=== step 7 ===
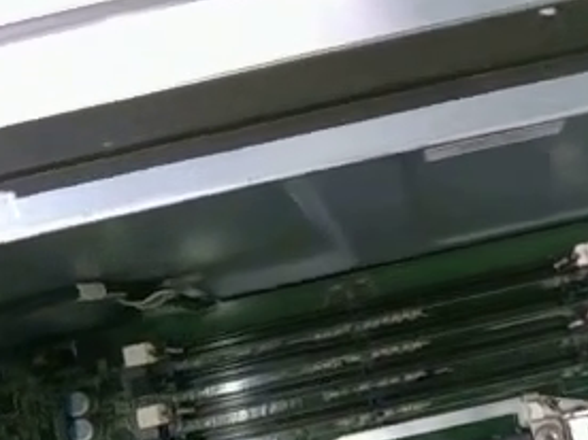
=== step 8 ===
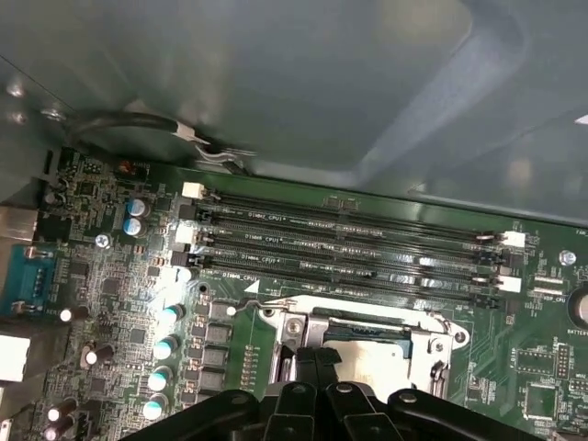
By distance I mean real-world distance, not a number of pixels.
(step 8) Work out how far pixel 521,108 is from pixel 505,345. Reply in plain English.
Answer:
Around 14.2 cm, point to point.
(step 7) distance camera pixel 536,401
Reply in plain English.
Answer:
Estimated at 26.3 cm.
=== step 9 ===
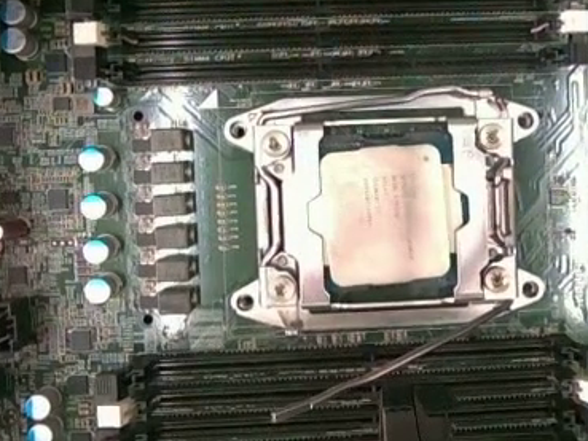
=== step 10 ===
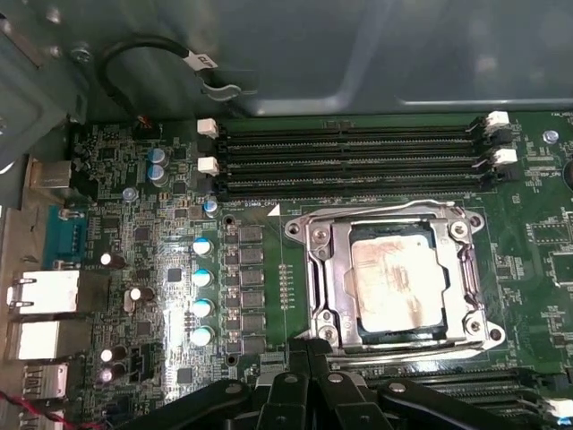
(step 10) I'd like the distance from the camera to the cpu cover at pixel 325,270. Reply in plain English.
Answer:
Around 16.9 cm.
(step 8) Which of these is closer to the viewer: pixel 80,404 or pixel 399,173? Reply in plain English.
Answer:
The nearer one is pixel 399,173.
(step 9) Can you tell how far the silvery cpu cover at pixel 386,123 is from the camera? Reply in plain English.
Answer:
The camera is 20.0 cm from the silvery cpu cover at pixel 386,123.
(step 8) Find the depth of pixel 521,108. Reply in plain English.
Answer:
About 7.9 cm from the camera.
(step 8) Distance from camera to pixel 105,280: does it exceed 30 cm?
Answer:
No.
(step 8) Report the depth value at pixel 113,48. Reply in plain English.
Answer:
8.6 cm.
